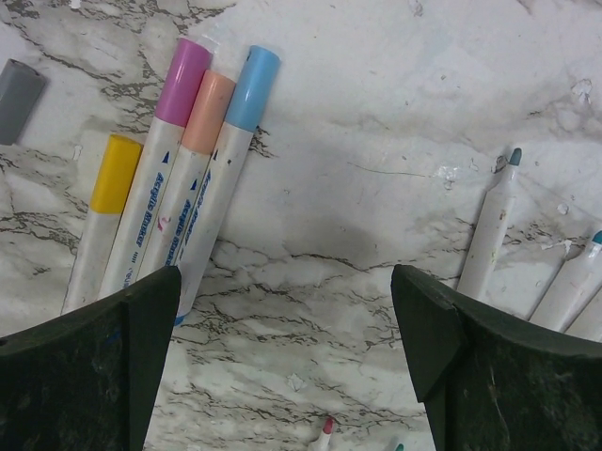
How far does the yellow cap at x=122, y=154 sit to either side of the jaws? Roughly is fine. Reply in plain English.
6 cm left, more or less.
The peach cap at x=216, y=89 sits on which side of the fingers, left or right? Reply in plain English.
Left, as far as I can tell.
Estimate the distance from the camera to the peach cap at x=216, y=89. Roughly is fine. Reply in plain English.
The camera is 14 cm from the peach cap at x=216, y=89.
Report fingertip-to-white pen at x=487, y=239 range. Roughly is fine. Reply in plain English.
It measures 9 cm.
